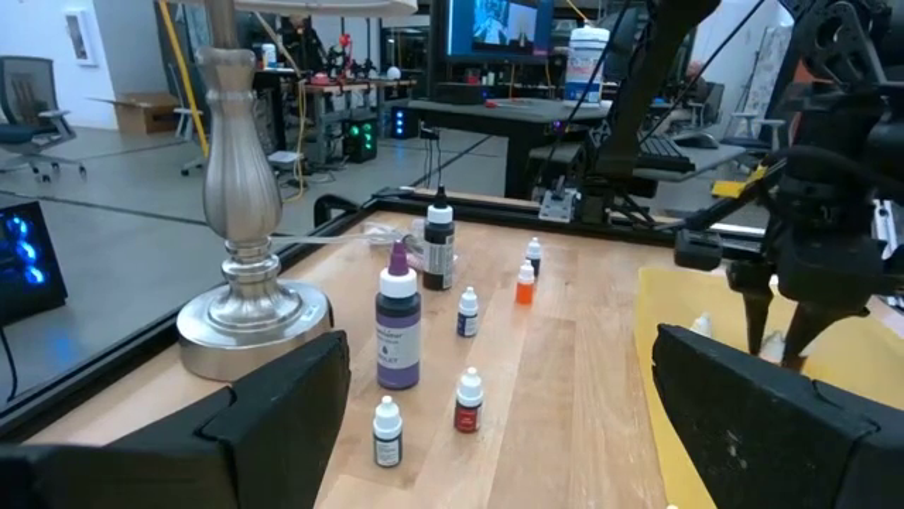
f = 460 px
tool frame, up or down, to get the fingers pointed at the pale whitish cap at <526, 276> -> down
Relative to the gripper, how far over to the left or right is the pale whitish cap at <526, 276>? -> right by 0.066 m
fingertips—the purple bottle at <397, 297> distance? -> 0.228 m
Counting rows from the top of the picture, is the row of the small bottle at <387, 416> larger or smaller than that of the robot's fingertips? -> larger
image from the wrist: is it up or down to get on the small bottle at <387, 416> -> down
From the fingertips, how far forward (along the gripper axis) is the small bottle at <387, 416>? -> 0.135 m
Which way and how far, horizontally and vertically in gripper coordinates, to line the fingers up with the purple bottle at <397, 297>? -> left by 0.053 m / down by 0.084 m
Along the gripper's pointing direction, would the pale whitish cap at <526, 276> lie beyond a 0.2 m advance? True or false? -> true
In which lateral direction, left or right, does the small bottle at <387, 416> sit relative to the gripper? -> left
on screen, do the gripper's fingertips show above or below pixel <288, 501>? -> above
